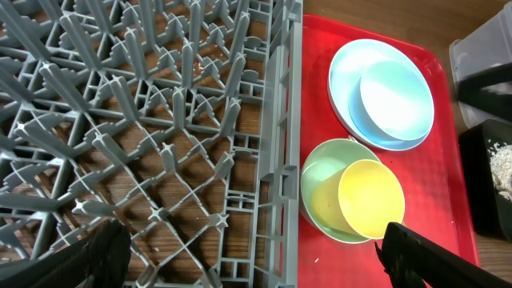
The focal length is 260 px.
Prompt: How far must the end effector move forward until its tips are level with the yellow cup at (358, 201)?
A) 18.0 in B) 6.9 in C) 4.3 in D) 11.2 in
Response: B) 6.9 in

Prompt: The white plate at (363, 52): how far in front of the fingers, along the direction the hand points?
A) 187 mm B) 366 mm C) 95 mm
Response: B) 366 mm

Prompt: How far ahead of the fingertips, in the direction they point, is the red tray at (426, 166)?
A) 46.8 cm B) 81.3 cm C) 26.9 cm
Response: C) 26.9 cm

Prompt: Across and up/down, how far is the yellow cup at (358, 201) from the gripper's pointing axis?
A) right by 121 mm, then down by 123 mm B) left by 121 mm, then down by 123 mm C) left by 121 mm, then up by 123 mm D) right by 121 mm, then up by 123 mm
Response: A) right by 121 mm, then down by 123 mm

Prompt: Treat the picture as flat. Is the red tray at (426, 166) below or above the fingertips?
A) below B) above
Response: B) above

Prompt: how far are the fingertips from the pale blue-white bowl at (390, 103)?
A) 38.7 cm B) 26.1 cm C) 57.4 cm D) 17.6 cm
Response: A) 38.7 cm

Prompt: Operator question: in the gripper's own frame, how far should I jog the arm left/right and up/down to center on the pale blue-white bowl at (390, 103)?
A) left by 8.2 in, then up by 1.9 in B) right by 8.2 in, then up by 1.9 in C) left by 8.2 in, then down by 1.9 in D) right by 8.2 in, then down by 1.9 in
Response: D) right by 8.2 in, then down by 1.9 in

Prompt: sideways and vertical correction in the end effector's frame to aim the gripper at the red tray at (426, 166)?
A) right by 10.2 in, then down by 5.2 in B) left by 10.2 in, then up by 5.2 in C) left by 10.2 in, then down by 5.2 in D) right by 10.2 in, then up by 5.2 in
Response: A) right by 10.2 in, then down by 5.2 in

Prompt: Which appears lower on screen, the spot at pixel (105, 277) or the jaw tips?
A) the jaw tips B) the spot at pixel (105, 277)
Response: B) the spot at pixel (105, 277)

